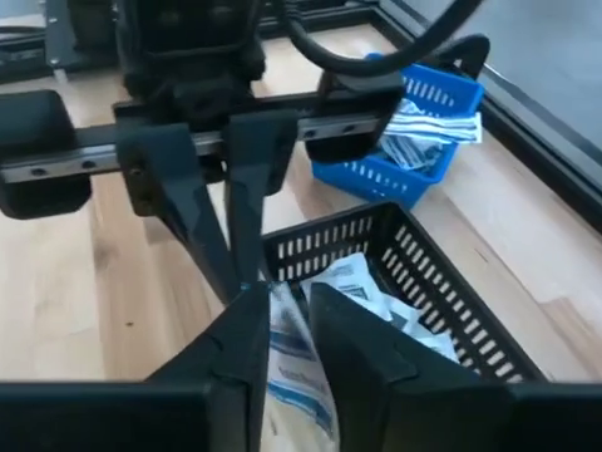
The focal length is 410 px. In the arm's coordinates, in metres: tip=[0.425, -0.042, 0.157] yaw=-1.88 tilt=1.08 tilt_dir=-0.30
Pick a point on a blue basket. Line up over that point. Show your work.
Blue basket: at (447, 94)
Spot straight below the gripper: (271, 447)
Offset right in the image: about 0.174 m
Offset up in the image: about 0.291 m
Image right, in the arm's axes = (cos(yaw), sin(yaw)) = (cos(-1.88), sin(-1.88)) = (-0.304, -0.953)
Image up, in the arm's axes = (-sin(yaw), cos(yaw)) = (0.953, -0.304)
Move = offset right * image right + offset up * image up = 0.174 * (-0.304, -0.953) + 0.291 * (0.953, -0.304) = (0.224, -0.254) m
Goal = tip + move = (0.425, -0.042) + (0.224, -0.254) = (0.649, -0.296) m
Distance to move = sqrt(0.224^2 + (-0.254)^2) = 0.339 m
Lined up before moving (within 0.02 m)? 0.339 >= 0.02, so no
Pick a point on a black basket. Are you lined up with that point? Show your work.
Black basket: at (374, 230)
Spot straight below the gripper: (271, 447)
Offset right in the image: about 0.077 m
Offset up in the image: about 0.135 m
Image right, in the arm's axes = (cos(yaw), sin(yaw)) = (cos(-1.88), sin(-1.88)) = (-0.304, -0.953)
Image up, in the arm's axes = (-sin(yaw), cos(yaw)) = (0.953, -0.304)
Move = offset right * image right + offset up * image up = 0.077 * (-0.304, -0.953) + 0.135 * (0.953, -0.304) = (0.105, -0.114) m
Goal = tip + move = (0.425, -0.042) + (0.105, -0.114) = (0.530, -0.156) m
Distance to move = sqrt(0.105^2 + (-0.114)^2) = 0.155 m
Lined up (within 0.02 m)? 0.155 >= 0.02, so no
